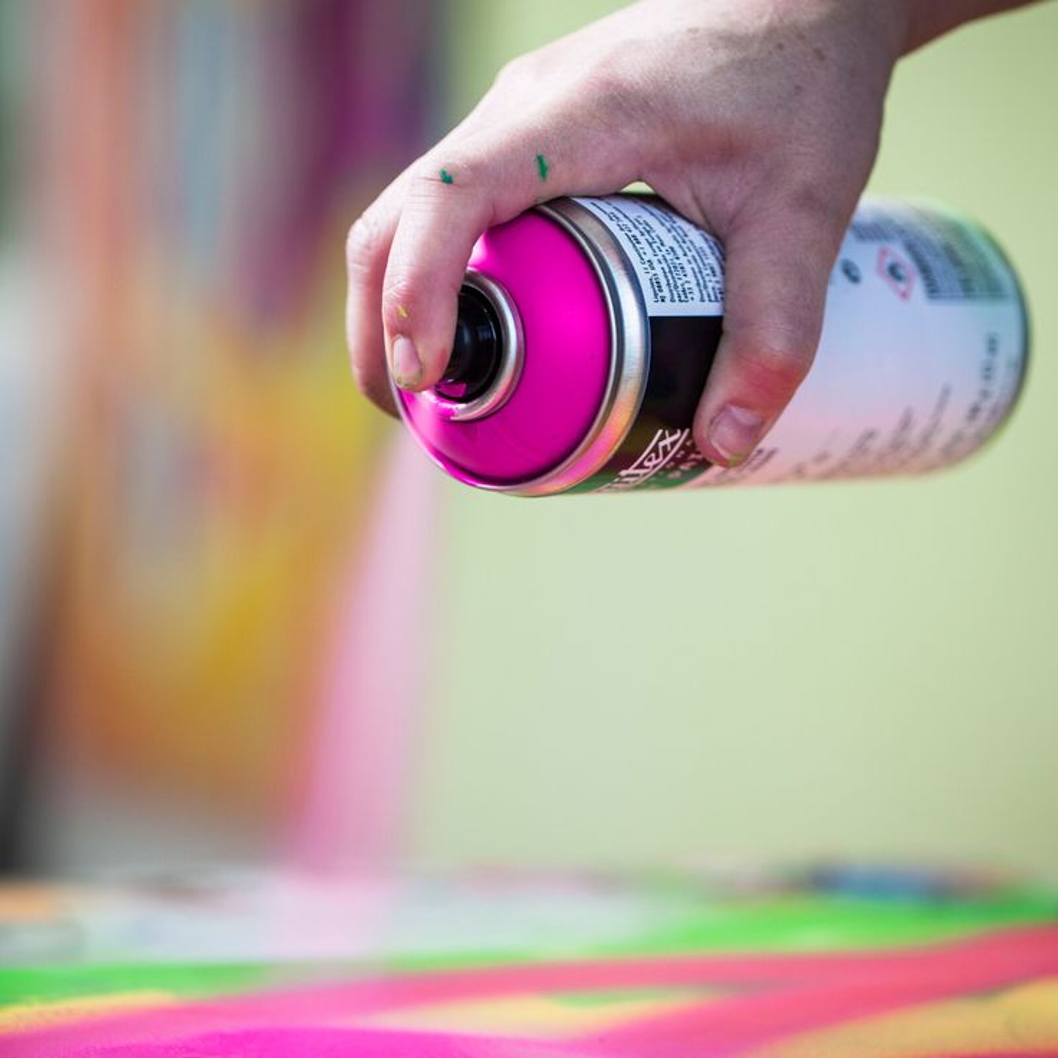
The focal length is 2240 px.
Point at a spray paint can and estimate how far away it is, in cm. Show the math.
Location: (654, 337)
Edges: (396, 393), (1025, 337)
Apparent size = sqrt((1025 - 396)^2 + (393 - 337)^2) = 631 px
Physical size: about 14.5 cm
Depth = focal length * physical size / apparent size = 2240 * 14.5 / 631 = 51.5 cm
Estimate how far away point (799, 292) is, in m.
0.517
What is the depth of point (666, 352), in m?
0.503
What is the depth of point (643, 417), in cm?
50.3
